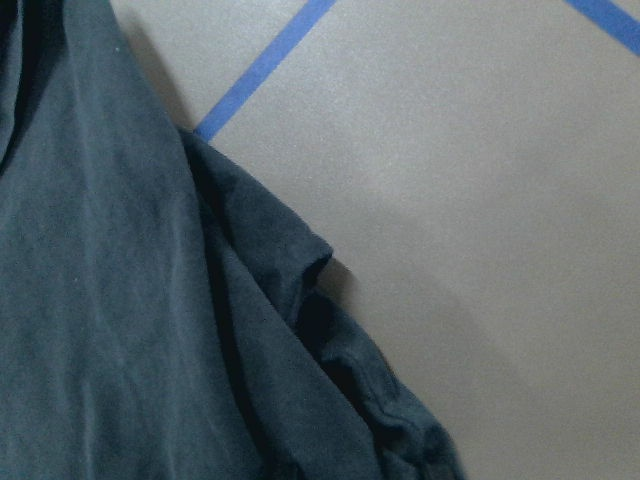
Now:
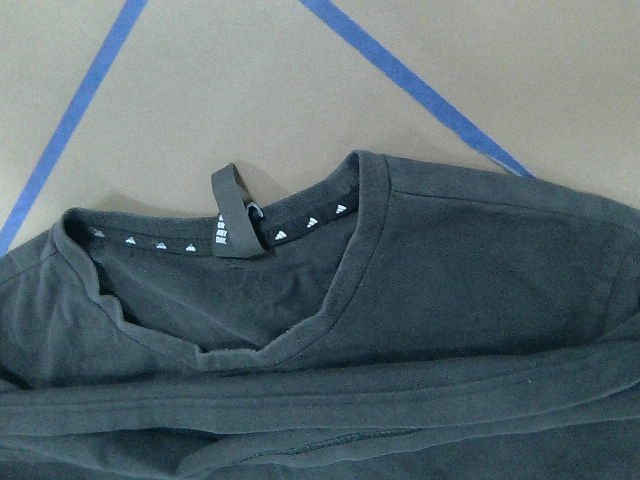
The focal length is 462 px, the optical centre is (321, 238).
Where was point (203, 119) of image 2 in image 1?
[391, 139]
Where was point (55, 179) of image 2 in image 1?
hidden
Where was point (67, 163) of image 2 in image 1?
hidden
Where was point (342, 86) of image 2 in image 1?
[611, 107]
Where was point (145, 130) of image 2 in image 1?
[306, 147]
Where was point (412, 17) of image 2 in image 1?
out of view
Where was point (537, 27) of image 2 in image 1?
out of view
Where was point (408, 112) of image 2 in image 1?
out of view
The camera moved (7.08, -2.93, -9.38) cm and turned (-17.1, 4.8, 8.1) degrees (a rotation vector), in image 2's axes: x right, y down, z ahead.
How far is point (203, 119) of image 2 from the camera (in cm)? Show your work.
Same point in image 1: (391, 139)
Lens distortion: small
Corrected for the turn = (391, 139) rotated by (17.1, -4.8, -8.1) degrees = (331, -26)
Disparity in y = -26 - 119 = -145 px
Pixels from centre = -26 - 238 = -264 px
Depth = (focal length × move down - pixels from centre × move ahead) / disparity = (462 × (-2.93) - (-264) × (-9.38)) / (-145) = (-1353.66 - 2476.32) / (-145) = -3829.98 / (-145) = 26.4 cm
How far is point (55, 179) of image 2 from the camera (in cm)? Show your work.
Same point in image 1: hidden, so can't triangulate
Depth ≈ 28.4 cm
